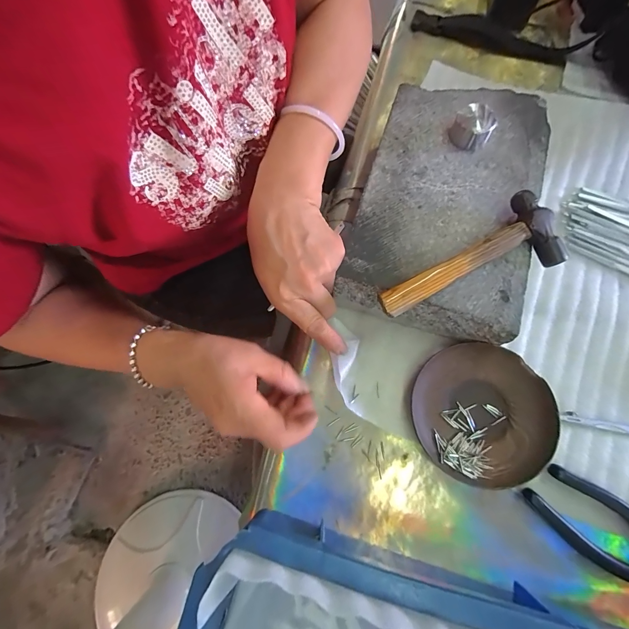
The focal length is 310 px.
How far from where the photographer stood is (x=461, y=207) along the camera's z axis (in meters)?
0.275

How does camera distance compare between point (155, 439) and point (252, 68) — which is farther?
point (155, 439)

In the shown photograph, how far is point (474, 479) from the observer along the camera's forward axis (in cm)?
25.1

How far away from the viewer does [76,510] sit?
0.769 metres

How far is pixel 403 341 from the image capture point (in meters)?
0.303

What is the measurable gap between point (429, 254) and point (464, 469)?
0.181 meters

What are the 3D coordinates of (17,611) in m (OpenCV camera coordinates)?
(-0.668, 0.667, 0.698)

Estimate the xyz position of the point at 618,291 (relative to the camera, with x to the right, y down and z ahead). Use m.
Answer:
(0.295, -0.022, 0.301)

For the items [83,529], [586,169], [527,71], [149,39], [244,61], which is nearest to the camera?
[149,39]

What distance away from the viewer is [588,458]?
0.860 ft

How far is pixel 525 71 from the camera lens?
1.284 feet

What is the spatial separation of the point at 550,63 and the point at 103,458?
1.142 m

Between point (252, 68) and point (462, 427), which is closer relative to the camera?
point (252, 68)

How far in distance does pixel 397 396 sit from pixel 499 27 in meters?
0.498

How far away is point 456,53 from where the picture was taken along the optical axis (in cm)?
41.0

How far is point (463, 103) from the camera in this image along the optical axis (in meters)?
0.309

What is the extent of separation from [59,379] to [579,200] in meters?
1.137

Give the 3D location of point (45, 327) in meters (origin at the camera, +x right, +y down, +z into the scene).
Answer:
(-0.243, 0.011, 0.280)

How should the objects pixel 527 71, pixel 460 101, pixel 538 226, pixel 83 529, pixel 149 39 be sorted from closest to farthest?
pixel 149 39, pixel 538 226, pixel 460 101, pixel 527 71, pixel 83 529

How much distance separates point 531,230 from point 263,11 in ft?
0.810

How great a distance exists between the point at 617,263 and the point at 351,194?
0.904 feet

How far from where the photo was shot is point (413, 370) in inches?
11.56

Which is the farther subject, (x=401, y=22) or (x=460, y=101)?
(x=401, y=22)
